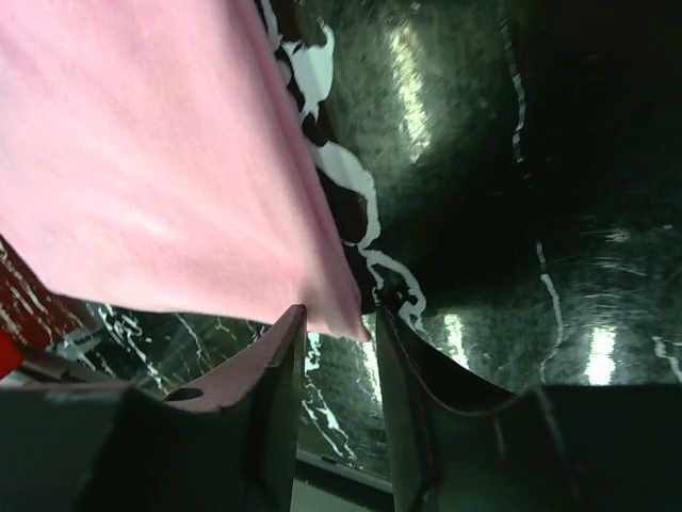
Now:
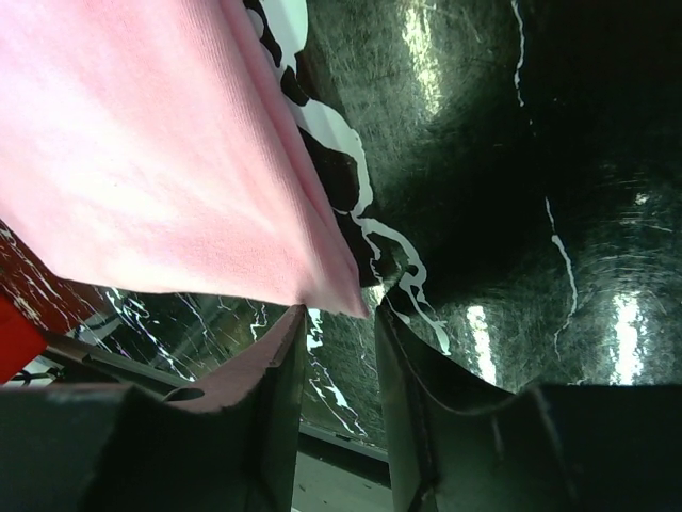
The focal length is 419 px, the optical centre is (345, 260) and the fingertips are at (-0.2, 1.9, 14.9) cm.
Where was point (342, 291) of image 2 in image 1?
[346, 314]
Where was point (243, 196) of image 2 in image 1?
[259, 226]
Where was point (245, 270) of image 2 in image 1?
[253, 293]
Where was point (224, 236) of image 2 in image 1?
[235, 260]
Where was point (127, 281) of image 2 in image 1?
[128, 298]
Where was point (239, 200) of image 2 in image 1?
[255, 228]
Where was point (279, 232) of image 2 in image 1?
[290, 258]
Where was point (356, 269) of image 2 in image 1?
[359, 295]
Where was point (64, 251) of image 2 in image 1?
[63, 266]
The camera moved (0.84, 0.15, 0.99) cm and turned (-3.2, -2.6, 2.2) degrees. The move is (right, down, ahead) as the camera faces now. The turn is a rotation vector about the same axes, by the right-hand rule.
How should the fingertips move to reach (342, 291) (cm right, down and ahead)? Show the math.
Match in image 1: (346, 314)
Lens distortion: small
Without the rotation = (346, 314) rotated by (3.2, 2.6, -2.2) degrees = (367, 290)
Parallax in x = 367 - 342 = 25 px
Pixels from centre = 367 - 345 = 22 px
Depth = (focal length · move right - pixels from centre · move ahead) / parallax = (419 · 0.84 - 22 · 0.99) / 25 = (351.96 - 21.78) / 25 = 330.18 / 25 = 13.2 cm
Right of the camera = (x - centre x) · depth / focal length = (342 - 345) · 13.2 / 419 = -0.1 cm
Down from the camera = (y - centre y) · depth / focal length = (291 - 260) · 13.2 / 419 = 1.0 cm
From the fingertips = (right, down, depth) - fingertips = (-0.1, 1.0, 13.2) - (-0.2, 1.9, 14.9) = (0.1, -0.9, -1.7) cm
Between the fingers? no
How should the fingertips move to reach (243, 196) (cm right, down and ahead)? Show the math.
Match in image 1: (259, 226)
Lens distortion: small
Without the rotation = (259, 226) rotated by (3.2, 2.6, -2.2) degrees = (277, 206)
Parallax in x = 277 - 243 = 34 px
Pixels from centre = 277 - 345 = -68 px
Depth = (focal length · move right - pixels from centre · move ahead) / parallax = (419 · 0.84 - (-68) · 0.99) / 34 = (351.96 - (-67.32)) / 34 = 419.28 / 34 = 12.3 cm
Right of the camera = (x - centre x) · depth / focal length = (243 - 345) · 12.3 / 419 = -3.0 cm
Down from the camera = (y - centre y) · depth / focal length = (196 - 260) · 12.3 / 419 = -1.9 cm
From the fingertips = (right, down, depth) - fingertips = (-3.0, -1.9, 12.3) - (-0.2, 1.9, 14.9) = (-2.8, -3.8, -2.6) cm
Between the fingers? no
